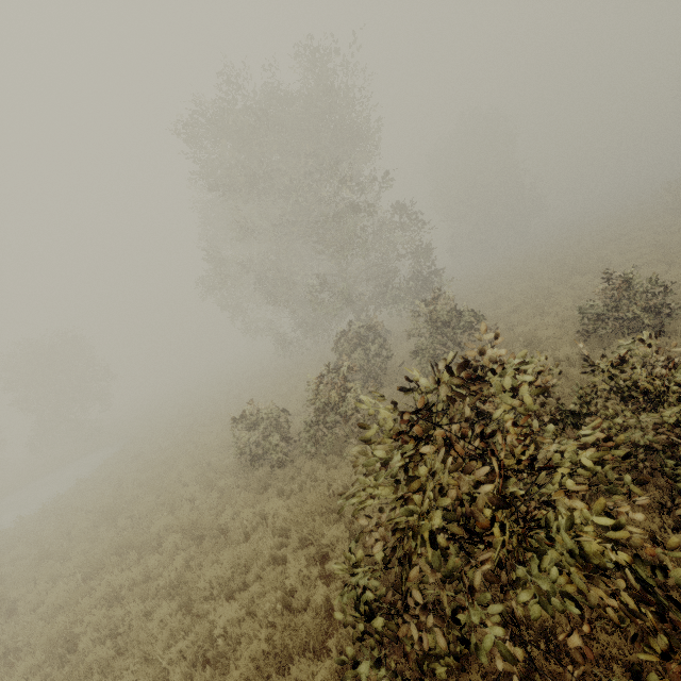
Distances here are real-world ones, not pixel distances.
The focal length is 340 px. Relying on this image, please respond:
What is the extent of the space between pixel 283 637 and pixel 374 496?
310 centimetres

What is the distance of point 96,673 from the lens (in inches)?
233

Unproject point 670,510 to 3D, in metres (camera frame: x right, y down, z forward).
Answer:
(4.21, 2.16, 4.34)

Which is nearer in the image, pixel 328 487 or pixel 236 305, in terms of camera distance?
pixel 328 487

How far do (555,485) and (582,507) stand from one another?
2.24 ft

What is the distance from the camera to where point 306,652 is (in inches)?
203

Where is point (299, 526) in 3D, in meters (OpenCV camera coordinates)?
(-0.90, 4.06, 7.45)

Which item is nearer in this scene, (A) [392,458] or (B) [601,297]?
(A) [392,458]

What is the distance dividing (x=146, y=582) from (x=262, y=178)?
16.5 metres

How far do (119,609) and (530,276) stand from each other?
24.6m

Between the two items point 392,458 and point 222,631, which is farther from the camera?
point 222,631

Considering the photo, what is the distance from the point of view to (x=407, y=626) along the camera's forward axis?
346cm

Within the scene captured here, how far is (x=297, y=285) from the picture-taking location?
21.9 meters

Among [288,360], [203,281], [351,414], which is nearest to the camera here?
[351,414]

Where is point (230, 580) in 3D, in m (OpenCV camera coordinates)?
(-2.24, 4.89, 6.93)

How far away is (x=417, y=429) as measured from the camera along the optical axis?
3197mm

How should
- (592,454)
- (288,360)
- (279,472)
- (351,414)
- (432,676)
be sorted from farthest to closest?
(288,360)
(351,414)
(279,472)
(432,676)
(592,454)

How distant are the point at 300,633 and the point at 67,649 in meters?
6.03

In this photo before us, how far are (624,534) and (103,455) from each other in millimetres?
32786

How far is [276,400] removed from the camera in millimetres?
18297

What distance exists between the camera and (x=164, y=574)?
7730 millimetres
